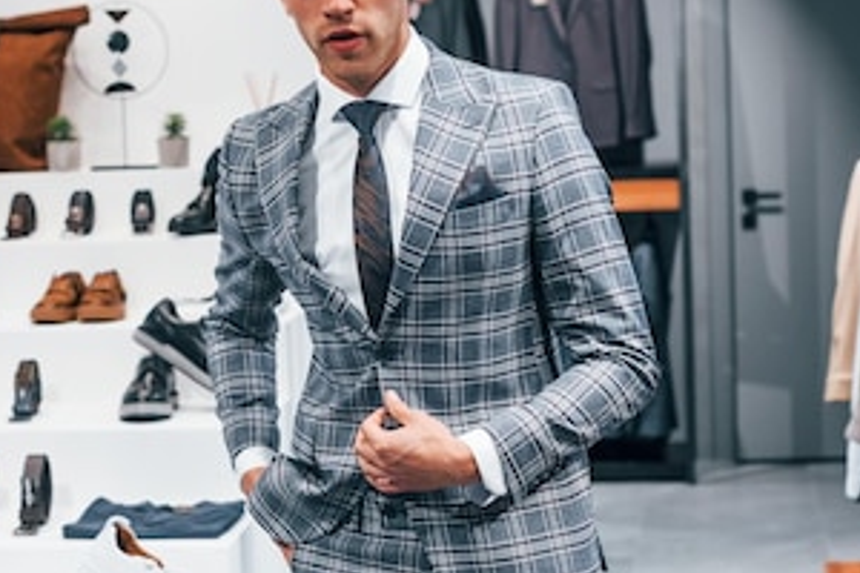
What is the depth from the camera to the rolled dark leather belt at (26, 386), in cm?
472.7
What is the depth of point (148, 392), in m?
4.582
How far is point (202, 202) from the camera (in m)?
5.434
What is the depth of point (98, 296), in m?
5.109
